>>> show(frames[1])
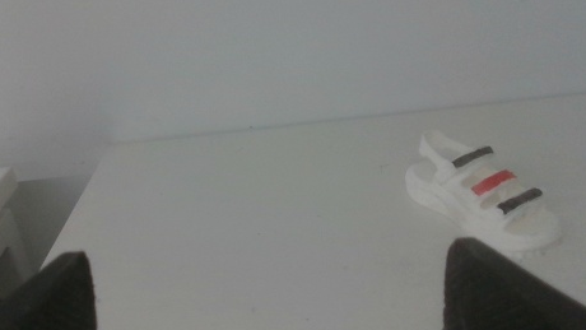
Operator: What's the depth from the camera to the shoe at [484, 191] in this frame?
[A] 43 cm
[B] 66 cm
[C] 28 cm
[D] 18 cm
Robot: A
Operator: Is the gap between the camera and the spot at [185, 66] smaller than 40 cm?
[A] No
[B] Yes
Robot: A
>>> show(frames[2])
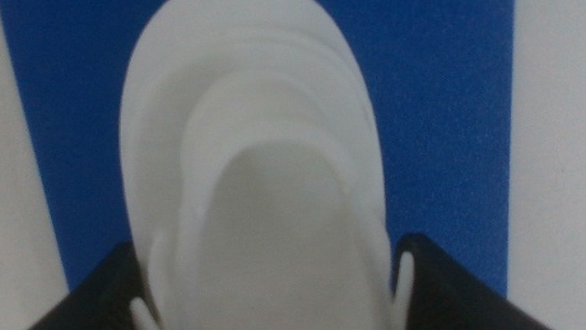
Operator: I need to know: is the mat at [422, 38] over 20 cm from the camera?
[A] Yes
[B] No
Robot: B
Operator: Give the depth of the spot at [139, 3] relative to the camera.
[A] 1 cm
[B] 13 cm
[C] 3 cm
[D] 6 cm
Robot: B
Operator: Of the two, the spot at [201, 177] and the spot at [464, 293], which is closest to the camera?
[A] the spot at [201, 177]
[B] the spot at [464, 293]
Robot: B
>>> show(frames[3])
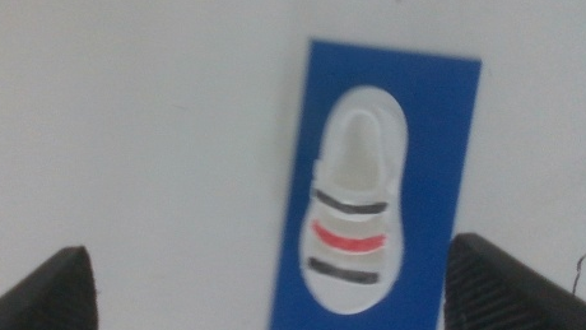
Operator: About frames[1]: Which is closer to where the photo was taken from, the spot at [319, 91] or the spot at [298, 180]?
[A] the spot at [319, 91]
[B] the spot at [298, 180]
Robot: B
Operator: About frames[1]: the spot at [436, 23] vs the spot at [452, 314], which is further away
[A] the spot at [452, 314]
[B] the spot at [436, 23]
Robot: B
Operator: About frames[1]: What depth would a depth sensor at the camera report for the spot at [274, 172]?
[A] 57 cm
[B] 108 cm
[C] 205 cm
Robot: A
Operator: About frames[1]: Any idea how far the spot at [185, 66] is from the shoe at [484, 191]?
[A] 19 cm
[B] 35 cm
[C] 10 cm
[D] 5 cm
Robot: B
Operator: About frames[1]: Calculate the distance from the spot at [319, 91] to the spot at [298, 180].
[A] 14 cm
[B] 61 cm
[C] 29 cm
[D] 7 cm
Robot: A
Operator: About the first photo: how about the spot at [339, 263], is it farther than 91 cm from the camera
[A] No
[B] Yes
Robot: A
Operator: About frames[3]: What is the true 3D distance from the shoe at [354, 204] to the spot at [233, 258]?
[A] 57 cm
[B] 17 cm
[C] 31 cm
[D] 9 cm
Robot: D
